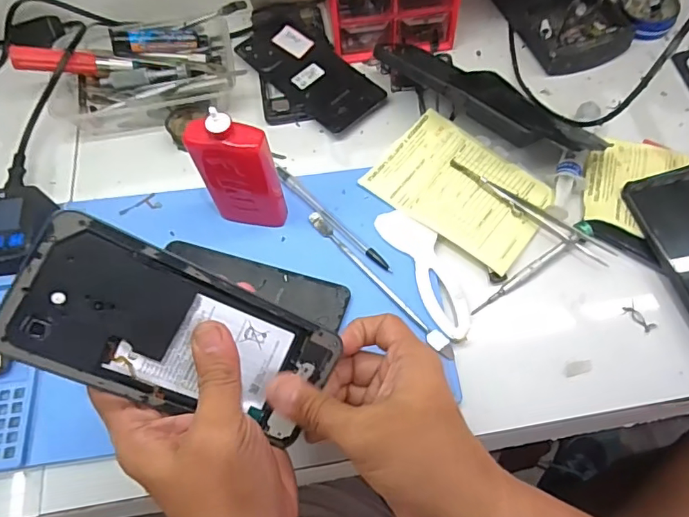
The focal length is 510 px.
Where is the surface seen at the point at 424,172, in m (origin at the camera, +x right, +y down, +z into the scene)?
(0.074, -0.076, 0.461)

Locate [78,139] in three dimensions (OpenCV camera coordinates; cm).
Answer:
(-25.2, -11.2, 51.4)

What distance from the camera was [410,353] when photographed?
11.71 inches

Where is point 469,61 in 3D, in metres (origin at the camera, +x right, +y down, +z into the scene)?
(0.134, -0.206, 0.540)

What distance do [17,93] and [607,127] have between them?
0.617m

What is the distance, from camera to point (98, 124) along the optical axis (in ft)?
1.711

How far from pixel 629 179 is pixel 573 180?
0.168ft

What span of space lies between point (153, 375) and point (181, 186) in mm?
240

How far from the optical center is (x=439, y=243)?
1.398 feet

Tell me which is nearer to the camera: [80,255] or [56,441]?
[80,255]

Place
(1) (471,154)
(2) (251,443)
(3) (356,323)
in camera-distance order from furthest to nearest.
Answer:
1. (1) (471,154)
2. (3) (356,323)
3. (2) (251,443)

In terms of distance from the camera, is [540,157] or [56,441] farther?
[540,157]

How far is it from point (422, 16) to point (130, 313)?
409mm

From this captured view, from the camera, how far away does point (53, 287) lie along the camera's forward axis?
254 mm

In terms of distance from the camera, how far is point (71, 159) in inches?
19.95

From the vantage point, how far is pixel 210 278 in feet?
0.916

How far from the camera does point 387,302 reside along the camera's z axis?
40.1cm

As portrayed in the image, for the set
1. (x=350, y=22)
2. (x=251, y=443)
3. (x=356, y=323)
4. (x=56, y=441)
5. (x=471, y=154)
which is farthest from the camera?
(x=350, y=22)

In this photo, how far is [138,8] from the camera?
55.7 centimetres

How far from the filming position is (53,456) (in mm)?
372

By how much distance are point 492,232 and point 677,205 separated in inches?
6.13

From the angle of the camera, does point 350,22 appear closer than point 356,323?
No

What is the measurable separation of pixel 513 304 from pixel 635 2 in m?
0.399
